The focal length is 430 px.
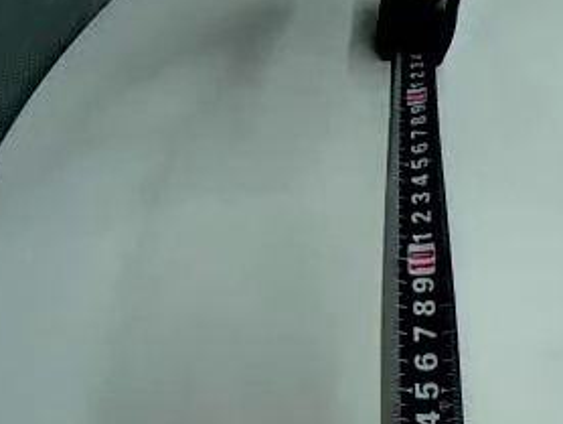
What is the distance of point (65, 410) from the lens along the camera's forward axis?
15.7 cm

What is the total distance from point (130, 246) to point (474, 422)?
16.6 centimetres

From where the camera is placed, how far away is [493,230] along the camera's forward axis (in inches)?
6.57

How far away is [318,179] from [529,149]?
10.7 cm

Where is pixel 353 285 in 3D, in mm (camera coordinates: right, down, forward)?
(28, 28, 163)

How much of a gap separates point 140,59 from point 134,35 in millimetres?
52

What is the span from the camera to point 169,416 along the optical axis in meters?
0.147

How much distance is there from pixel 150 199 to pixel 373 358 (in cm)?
13.3

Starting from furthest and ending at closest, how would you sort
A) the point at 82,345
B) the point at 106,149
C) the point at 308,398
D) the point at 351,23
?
the point at 351,23 > the point at 106,149 > the point at 82,345 > the point at 308,398

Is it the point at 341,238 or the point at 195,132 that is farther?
the point at 195,132

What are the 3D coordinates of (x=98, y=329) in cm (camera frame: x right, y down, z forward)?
(-8.4, 4.4, 17.5)

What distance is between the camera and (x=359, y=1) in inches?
11.91

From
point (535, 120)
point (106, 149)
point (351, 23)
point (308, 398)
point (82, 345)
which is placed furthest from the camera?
point (351, 23)

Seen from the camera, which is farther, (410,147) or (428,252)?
(410,147)

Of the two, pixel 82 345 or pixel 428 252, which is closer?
pixel 428 252

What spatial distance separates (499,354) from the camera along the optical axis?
136 mm

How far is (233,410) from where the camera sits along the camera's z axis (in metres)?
0.143

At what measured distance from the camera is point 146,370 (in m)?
0.159

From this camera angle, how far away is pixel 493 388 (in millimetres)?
129

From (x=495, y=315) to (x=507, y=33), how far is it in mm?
221

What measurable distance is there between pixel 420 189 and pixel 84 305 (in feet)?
0.517

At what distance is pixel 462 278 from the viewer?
15.6 cm

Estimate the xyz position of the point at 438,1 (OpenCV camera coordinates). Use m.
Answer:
(0.072, -0.119, 0.204)
